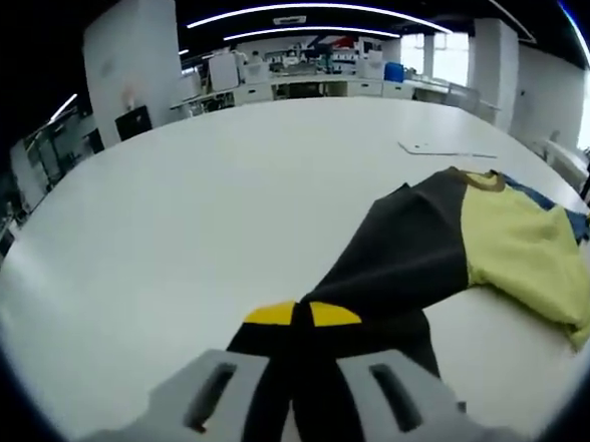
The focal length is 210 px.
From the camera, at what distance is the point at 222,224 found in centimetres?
23.2

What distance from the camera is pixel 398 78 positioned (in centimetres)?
184.5

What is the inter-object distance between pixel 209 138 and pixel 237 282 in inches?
17.62

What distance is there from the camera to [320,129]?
0.445m

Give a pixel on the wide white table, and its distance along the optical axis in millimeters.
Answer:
(220,198), 271 millimeters

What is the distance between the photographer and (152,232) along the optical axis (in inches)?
9.15

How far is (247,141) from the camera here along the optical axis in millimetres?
428

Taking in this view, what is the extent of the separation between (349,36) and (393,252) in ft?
22.058

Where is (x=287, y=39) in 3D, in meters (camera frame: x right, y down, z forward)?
(-0.233, -4.922, 4.226)

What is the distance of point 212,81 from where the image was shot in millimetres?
1600

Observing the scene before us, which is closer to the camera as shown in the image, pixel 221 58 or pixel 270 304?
pixel 270 304

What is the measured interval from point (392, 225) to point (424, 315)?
95 mm

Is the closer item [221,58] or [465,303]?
[465,303]

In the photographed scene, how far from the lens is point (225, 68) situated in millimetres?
1550

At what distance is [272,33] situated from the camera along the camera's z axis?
4008 millimetres

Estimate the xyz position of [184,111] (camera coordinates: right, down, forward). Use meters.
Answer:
(-1.253, -1.217, 1.929)

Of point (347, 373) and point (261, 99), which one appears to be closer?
point (347, 373)

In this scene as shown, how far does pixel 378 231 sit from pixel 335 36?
21.635ft
